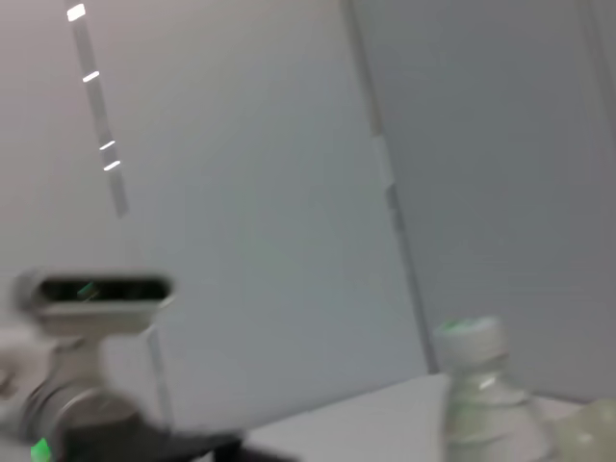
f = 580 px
Tell me the width of the bottle cap in the real world. Round it.
2 cm
Estimate depth: the bottle cap. Round it.
29 cm
How long is the bottle cap physically? Round it.
3 cm
